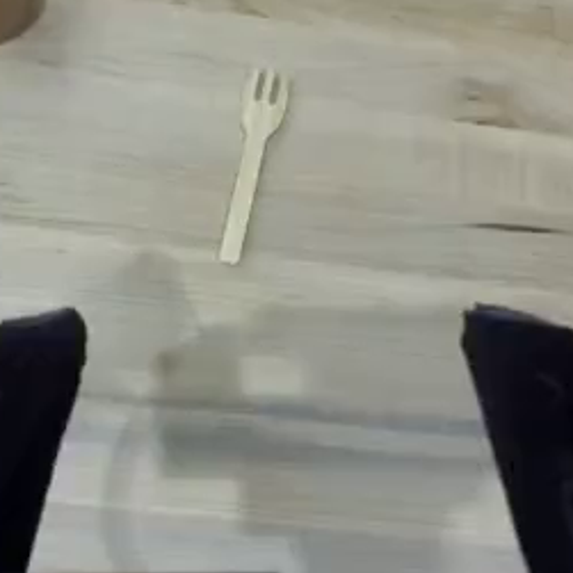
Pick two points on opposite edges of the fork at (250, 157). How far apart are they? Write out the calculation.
Actual size ~ 11.1 cm
Edges: (225, 260), (272, 72)
Apparent size = sqrt((272 - 225)**2 + (260 - 72)**2) = 194 px
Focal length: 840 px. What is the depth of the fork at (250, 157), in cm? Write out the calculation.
Depth = focal length * actual size / apparent size = 840 * 11.1 / 194 = 48.1 cm
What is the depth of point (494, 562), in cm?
46.5
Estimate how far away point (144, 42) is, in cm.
47.2
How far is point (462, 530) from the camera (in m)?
0.46
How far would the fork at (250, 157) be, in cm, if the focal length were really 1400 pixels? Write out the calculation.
Depth = focal length * actual size / apparent size = 1400 * 11.1 / 194 = 80.1 cm
